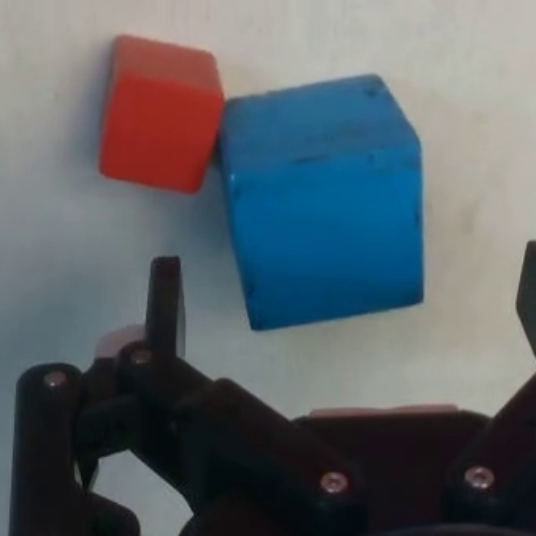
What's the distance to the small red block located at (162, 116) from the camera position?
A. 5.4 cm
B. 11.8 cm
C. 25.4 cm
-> C
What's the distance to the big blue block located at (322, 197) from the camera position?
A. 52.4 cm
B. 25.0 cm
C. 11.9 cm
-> B
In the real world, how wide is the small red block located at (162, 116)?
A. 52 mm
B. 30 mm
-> B
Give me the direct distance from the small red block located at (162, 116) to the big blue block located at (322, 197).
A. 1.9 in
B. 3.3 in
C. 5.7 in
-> A
